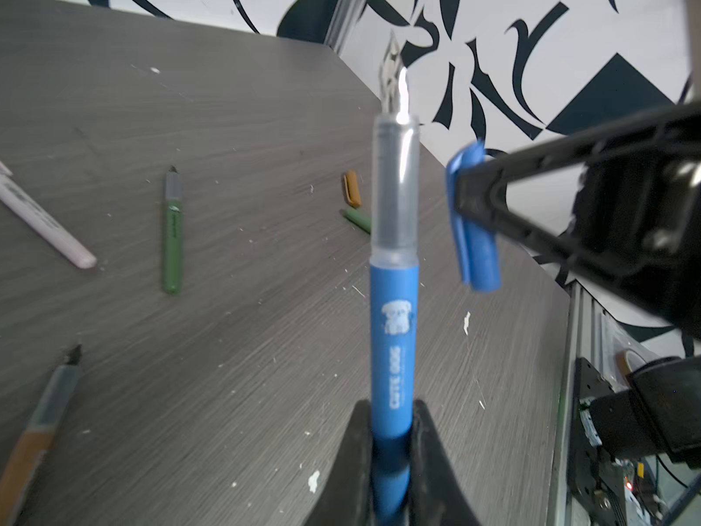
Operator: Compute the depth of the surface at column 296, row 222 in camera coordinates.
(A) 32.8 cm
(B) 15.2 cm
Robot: A
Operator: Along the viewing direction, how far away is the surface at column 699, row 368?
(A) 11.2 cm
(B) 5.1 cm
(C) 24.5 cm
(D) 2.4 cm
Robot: C
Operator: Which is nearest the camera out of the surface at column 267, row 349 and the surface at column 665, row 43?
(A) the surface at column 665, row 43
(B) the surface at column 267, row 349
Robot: B
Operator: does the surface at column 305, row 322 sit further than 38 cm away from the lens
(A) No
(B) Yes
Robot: A
